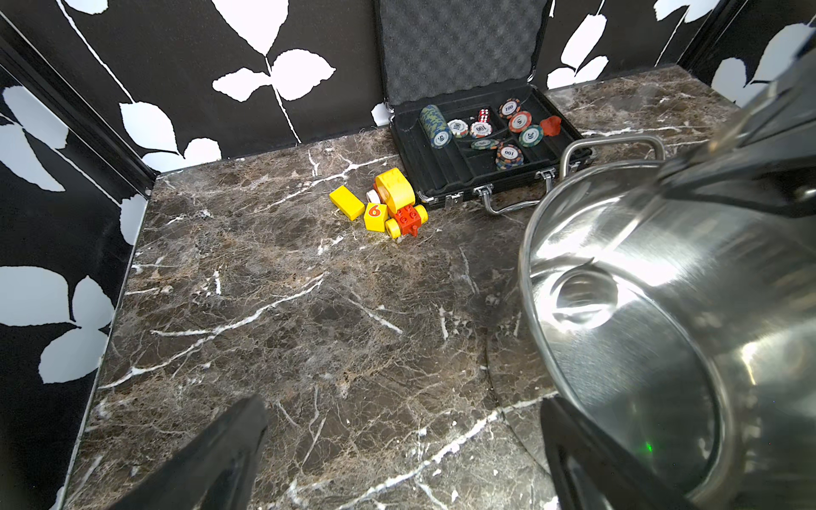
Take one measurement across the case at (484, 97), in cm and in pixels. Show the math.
Real size ≈ 29.5 cm
Edge pixels: (389, 110), (539, 90)
Apparent size = √((539 − 389)² + (110 − 90)²) = 151 px
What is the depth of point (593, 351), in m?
0.335
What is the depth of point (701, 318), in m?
0.306
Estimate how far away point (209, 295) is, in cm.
39.8
